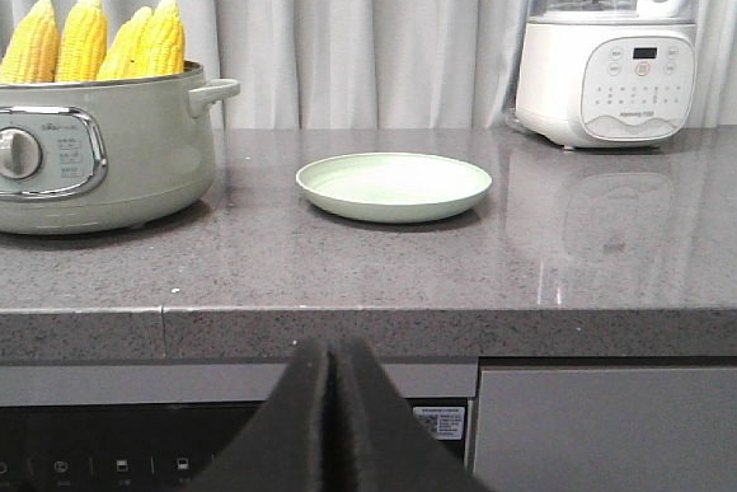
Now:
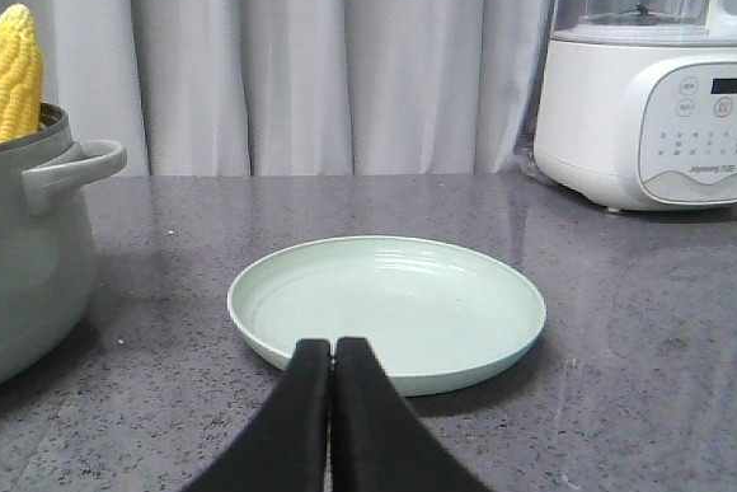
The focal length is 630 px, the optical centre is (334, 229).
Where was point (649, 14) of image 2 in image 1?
[598, 3]
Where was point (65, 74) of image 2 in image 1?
hidden
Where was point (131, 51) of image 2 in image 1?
[213, 33]
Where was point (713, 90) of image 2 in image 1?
[634, 56]
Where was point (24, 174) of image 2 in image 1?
[190, 92]
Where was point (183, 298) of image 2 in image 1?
[264, 188]
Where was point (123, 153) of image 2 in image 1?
[240, 84]
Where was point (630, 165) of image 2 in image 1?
[576, 112]
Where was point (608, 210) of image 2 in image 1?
[564, 148]
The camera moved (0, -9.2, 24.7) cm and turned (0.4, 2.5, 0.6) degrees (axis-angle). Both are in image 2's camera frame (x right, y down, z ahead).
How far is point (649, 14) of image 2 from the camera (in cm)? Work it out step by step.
Same point in image 1: (598, 3)
Lens distortion: small
With the camera's turn undone = (598, 3) rotated by (-0.4, -2.5, -0.6) degrees = (563, 9)
Parallax in x = 563 - 649 = -86 px
Pixels from centre = 563 - 334 = 229 px
Depth = (focal length * move right - pixels from centre * move ahead) / parallax = (630 * 0 - 229 * 24.7) / (-86) = (0 - 5656.3) / (-86) = -5656.3 / (-86) = 65.8 cm
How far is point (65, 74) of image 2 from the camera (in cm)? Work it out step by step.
Same point in image 1: hidden, so can't triangulate
Depth by eye ~ 74.2 cm
